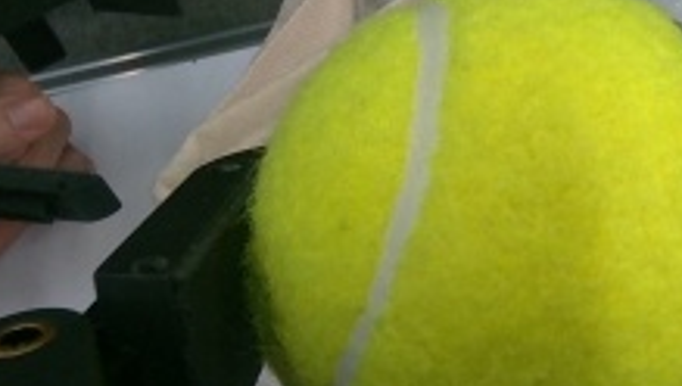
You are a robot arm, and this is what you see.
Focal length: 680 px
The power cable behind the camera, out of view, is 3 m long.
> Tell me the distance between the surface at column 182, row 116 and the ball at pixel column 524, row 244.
36cm
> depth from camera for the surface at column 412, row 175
7cm
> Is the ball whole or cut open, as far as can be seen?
Whole
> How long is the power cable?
The power cable is 3 m long.
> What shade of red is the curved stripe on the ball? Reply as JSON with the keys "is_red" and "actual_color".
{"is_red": false, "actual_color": "greyish white"}
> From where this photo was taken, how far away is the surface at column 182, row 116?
41cm
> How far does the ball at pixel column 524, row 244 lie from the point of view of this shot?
6cm
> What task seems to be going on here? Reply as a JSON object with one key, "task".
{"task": "grasping or handling a tennis ball with a gripper"}
